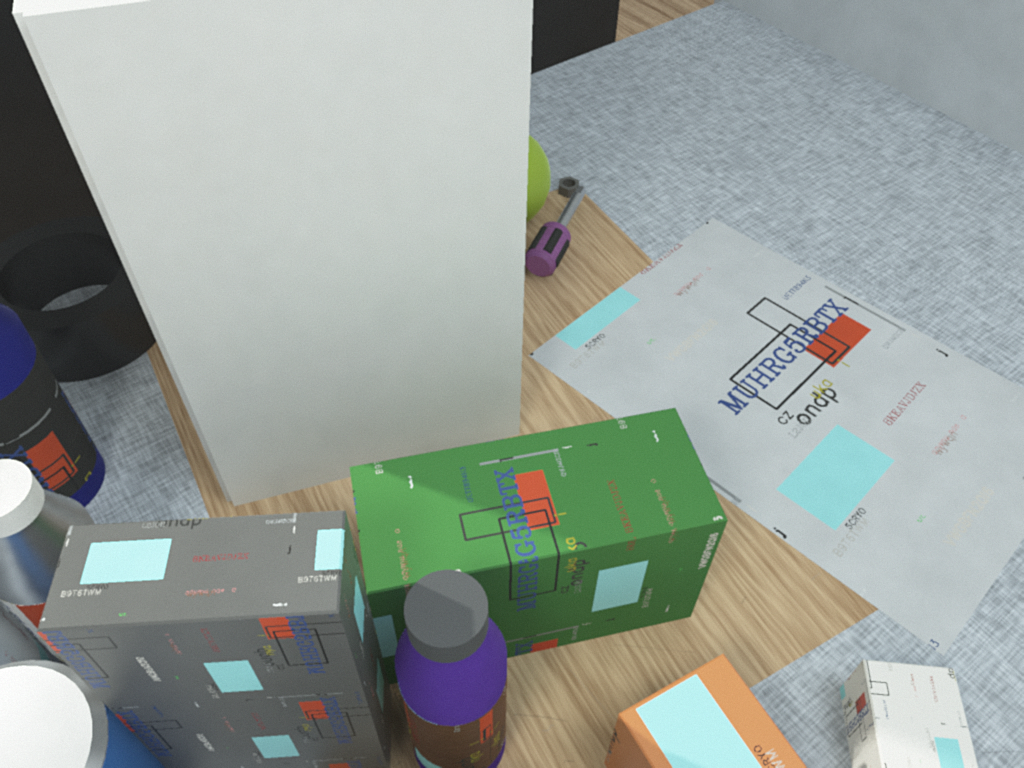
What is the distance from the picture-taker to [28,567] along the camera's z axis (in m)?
0.354

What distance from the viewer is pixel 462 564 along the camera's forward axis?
0.360m

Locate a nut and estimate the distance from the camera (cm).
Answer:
(567, 186), 69.5 cm

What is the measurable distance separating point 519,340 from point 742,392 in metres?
0.173

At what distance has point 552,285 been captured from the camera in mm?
618

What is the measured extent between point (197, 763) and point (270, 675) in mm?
100

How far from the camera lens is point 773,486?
1.659 ft

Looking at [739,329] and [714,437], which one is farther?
[739,329]

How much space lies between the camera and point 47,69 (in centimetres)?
28.7

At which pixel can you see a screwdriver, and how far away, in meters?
(553, 240), 0.612 meters

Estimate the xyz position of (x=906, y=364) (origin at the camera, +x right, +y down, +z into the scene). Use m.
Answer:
(0.265, -0.013, 0.571)

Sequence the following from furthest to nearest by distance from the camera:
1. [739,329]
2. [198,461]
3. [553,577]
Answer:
[739,329]
[198,461]
[553,577]

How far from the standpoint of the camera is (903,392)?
555 mm

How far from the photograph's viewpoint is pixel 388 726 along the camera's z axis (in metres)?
0.399

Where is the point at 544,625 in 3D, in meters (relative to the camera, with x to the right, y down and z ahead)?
(0.016, 0.118, 0.415)

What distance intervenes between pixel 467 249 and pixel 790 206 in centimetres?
37.9

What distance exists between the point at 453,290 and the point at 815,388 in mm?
269

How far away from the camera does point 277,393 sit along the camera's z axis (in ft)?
1.430

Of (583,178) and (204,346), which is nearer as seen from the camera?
(204,346)
